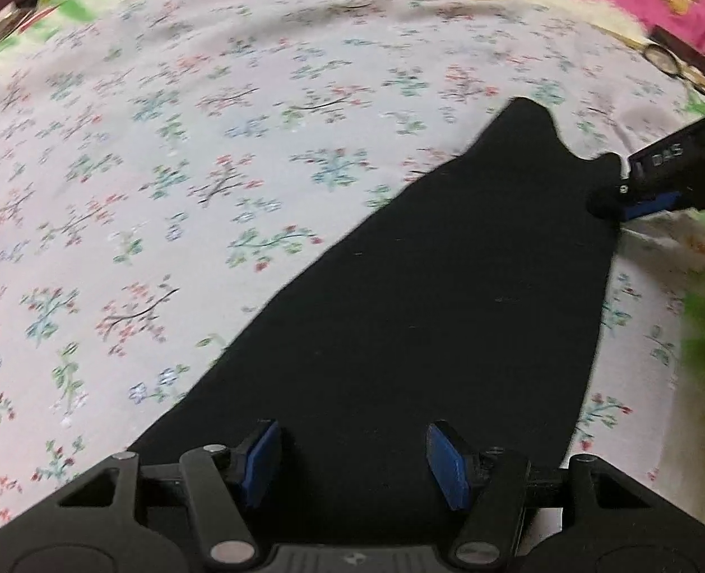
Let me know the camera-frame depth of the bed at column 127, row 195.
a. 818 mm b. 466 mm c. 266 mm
c.

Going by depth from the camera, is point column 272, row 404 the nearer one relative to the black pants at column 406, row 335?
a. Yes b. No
a.

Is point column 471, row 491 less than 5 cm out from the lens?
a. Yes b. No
b.

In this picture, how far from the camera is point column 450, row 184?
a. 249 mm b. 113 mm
a.

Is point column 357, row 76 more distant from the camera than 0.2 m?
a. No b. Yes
b.

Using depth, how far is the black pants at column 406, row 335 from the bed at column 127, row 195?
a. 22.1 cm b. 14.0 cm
a.

